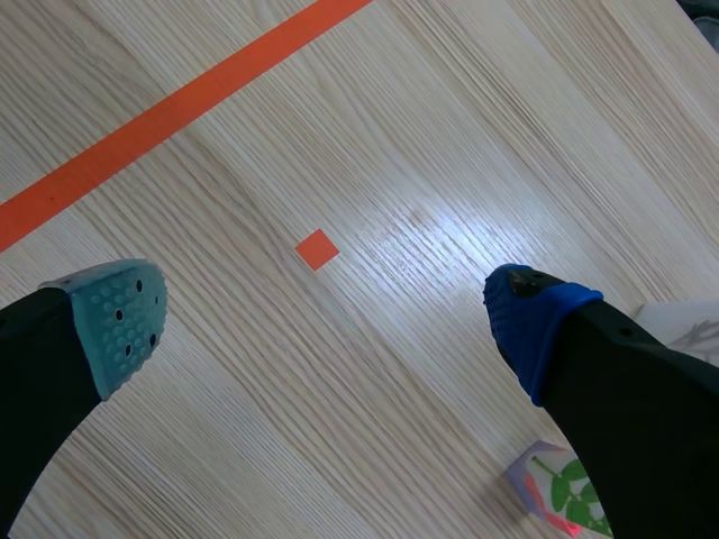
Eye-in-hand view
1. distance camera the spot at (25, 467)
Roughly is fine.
8 cm
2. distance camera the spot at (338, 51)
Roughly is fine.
29 cm
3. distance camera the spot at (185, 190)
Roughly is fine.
25 cm
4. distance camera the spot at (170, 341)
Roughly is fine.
24 cm
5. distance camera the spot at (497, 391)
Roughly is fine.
29 cm
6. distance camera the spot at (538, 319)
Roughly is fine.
9 cm
